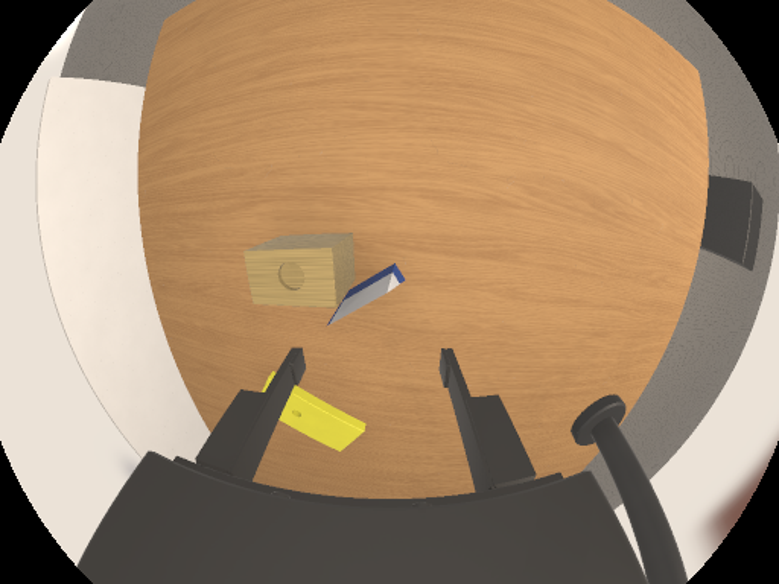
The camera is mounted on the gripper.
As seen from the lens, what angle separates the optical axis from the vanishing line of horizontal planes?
67 deg

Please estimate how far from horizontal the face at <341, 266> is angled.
90 deg

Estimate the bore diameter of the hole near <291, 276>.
1.9 cm

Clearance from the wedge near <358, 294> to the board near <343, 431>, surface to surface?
13.1 cm

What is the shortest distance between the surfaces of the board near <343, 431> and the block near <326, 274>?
11.7 cm

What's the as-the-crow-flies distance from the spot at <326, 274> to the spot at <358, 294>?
3.7 cm

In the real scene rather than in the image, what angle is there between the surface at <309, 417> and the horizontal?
1 deg

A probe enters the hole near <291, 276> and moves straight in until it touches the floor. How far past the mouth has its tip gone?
0.4 cm

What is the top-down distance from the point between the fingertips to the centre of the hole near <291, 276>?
6.4 cm

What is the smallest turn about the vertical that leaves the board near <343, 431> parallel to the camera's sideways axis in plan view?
34 deg

